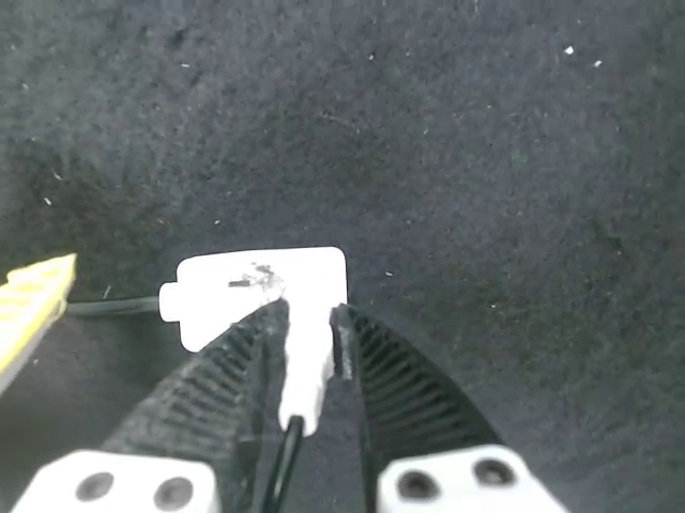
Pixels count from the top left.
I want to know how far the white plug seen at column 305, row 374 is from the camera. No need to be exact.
0.12 m
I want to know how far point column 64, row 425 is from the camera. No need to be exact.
0.17 m
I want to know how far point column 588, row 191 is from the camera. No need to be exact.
0.14 m
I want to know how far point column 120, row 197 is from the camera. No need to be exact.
0.13 m
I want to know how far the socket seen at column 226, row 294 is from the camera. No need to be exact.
0.14 m
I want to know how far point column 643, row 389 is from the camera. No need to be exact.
0.15 m
